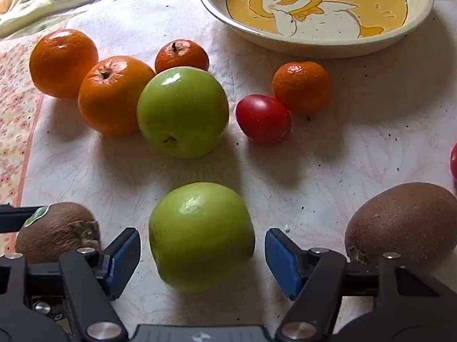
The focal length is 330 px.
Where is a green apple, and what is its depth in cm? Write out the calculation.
Location: (202, 234)
Opposite edges: (150, 252), (250, 217)
Size in the image = √((250 - 150)² + (252 - 217)²) = 106 px
True size ≈ 4.6 cm
Distance = focal length · true size / size in the image = 330 · 4.6 / 106 = 14.3 cm
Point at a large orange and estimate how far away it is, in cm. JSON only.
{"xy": [112, 94], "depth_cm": 20.5}
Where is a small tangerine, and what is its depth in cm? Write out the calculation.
Location: (181, 55)
Opposite edges: (156, 57), (207, 54)
Size in the image = √((207 - 156)² + (57 - 54)²) = 51 px
True size ≈ 3.6 cm
Distance = focal length · true size / size in the image = 330 · 3.6 / 51 = 23.3 cm
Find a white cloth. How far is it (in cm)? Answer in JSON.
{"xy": [372, 133], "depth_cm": 18.7}
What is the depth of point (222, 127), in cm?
19.2
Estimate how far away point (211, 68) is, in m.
0.246
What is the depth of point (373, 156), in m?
0.180
